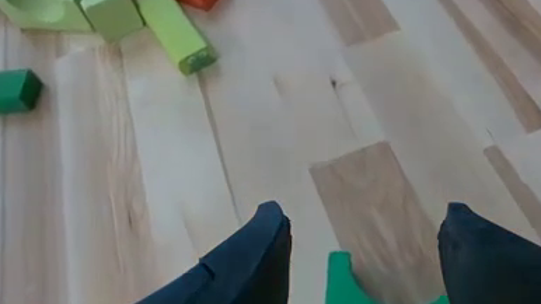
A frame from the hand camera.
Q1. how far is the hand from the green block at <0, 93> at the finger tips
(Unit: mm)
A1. about 267 millimeters

